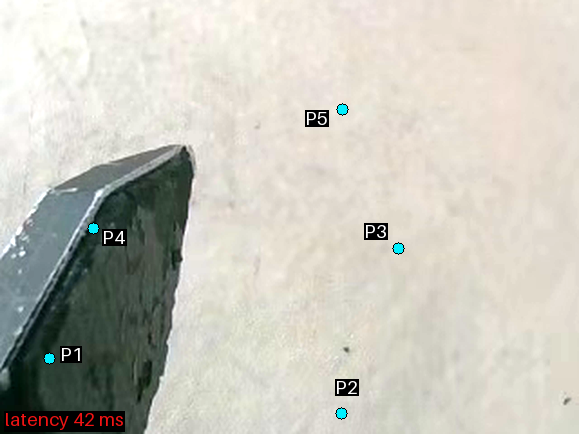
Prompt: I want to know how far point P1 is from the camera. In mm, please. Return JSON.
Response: {"estimate_mm": 66}

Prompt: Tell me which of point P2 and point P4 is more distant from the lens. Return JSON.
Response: {"estimate": "point P2"}

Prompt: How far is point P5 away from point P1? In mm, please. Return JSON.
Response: {"estimate_mm": 127}

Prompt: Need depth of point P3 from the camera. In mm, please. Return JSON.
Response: {"estimate_mm": 167}

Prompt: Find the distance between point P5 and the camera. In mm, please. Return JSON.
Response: {"estimate_mm": 182}

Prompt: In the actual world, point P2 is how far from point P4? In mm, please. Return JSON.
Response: {"estimate_mm": 89}

